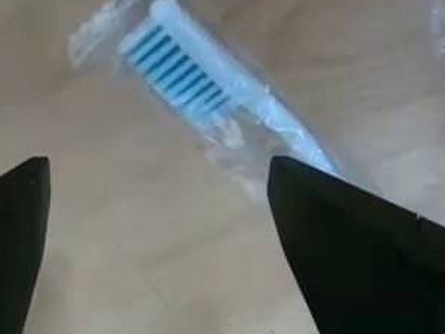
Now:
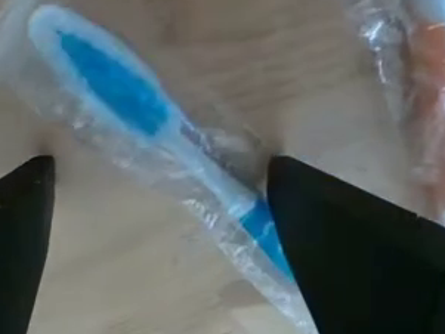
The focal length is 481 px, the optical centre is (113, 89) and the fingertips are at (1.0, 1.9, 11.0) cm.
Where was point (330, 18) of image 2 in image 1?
[420, 50]
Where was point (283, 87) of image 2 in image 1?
[370, 102]
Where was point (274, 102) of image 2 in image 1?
[361, 114]
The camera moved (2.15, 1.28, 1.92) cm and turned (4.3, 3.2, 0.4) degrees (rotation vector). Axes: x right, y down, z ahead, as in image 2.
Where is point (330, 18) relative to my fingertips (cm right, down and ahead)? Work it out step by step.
Match in image 1: (420, 50)
Lens distortion: small
Without the rotation = (420, 50) rotated by (-4.3, -3.2, -0.4) degrees = (382, 85)
Parallax in y = 85 − 18 = 67 px
Pixels from centre = 85 − 89 = -4 px
Depth = (focal length × move down − pixels from centre × move ahead) ÷ parallax = (481 × 1.28 − (-4) × 1.92) ÷ 67 = (615.68 − (-7.68)) ÷ 67 = 623.36 ÷ 67 = 9.3 cm
Right of the camera = (x − centre x) × depth ÷ focal length = (330 − 113) × 9.3 ÷ 481 = 4.2 cm
Down from the camera = (y − centre y) × depth ÷ focal length = (18 − 89) × 9.3 ÷ 481 = -1.4 cm
Offset = (right, down, depth) − fingertips = (4.2, -1.4, 9.3) − (1.0, 1.9, 11.0) = (3.2, -3.3, -1.7) cm
Between the fingers? no
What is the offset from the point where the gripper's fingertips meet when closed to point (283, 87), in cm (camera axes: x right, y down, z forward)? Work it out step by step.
Match in image 1: (370, 102)
Lens distortion: small
Without the rotation = (370, 102) rotated by (-4.3, -3.2, -0.4) degrees = (338, 136)
Parallax in x = 338 − 283 = 55 px
Pixels from centre = 338 − 113 = 225 px
Depth = (focal length × move right − pixels from centre × move ahead) ÷ parallax = (481 × 2.15 − 225 × 1.92) ÷ 55 = (1034.15 − 432) ÷ 55 = 602.15 ÷ 55 = 10.9 cm
Right of the camera = (x − centre x) × depth ÷ focal length = (283 − 113) × 10.9 ÷ 481 = 3.9 cm
Down from the camera = (y − centre y) × depth ÷ focal length = (87 − 89) × 10.9 ÷ 481 = 0.0 cm
Offset = (right, down, depth) − fingertips = (3.9, 0.0, 10.9) − (1.0, 1.9, 11.0) = (2.9, -1.9, -0.1) cm
Between the fingers? no
